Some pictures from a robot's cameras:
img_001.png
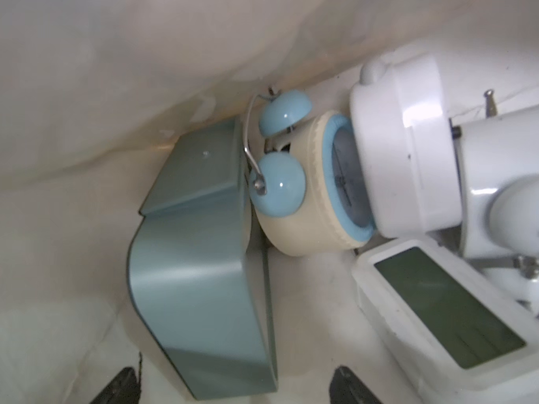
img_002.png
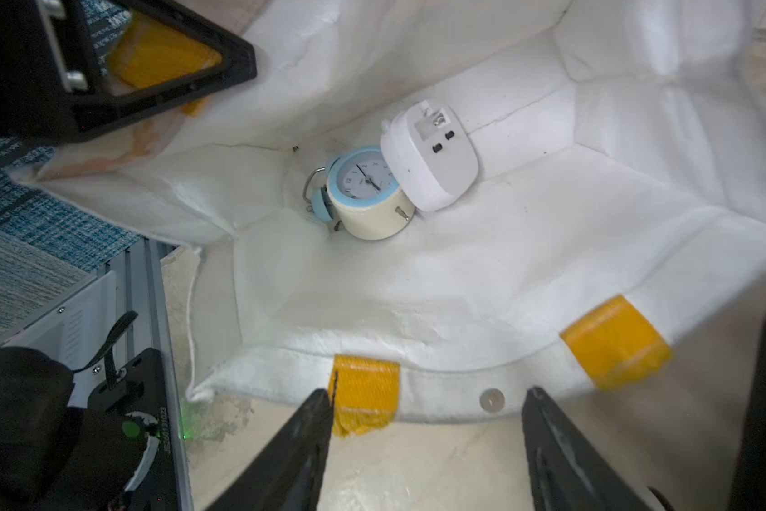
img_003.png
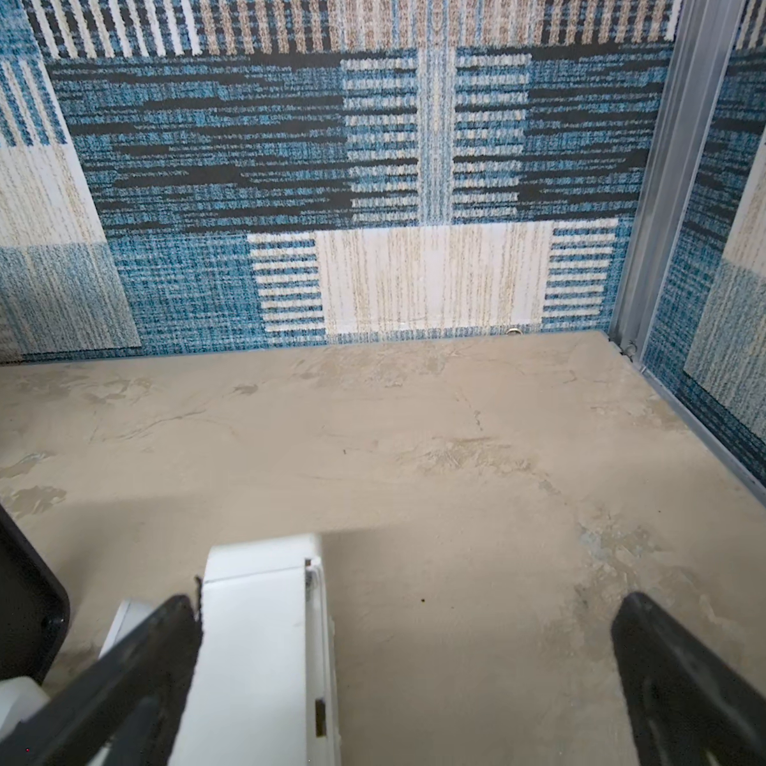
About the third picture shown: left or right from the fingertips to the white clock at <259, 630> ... Left
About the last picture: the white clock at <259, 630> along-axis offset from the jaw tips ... 3.7 cm
